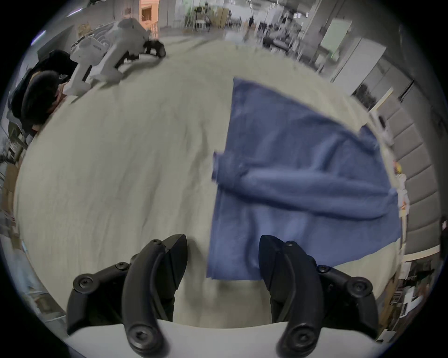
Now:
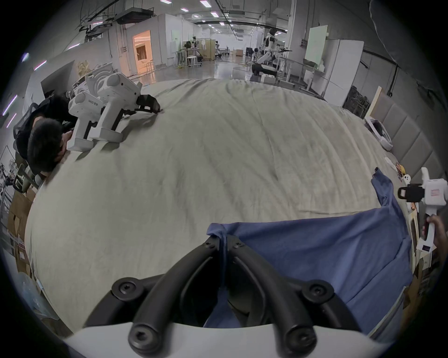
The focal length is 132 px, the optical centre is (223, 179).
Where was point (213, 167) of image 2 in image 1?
[218, 99]
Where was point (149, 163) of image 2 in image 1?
[150, 93]
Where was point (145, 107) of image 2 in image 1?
[151, 50]
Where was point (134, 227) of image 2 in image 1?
[124, 148]
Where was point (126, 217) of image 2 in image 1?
[117, 139]
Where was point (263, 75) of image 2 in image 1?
[274, 49]
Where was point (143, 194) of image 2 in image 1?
[140, 117]
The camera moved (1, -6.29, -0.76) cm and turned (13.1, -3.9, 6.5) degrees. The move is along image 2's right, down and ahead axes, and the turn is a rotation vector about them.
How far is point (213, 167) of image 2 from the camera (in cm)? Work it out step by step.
Match in image 1: (218, 99)
Lens distortion: too large to triangulate
Depth ≈ 22.4 cm
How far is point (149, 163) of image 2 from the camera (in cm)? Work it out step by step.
Match in image 1: (150, 93)
Lens distortion: too large to triangulate
Depth ≈ 22.7 cm
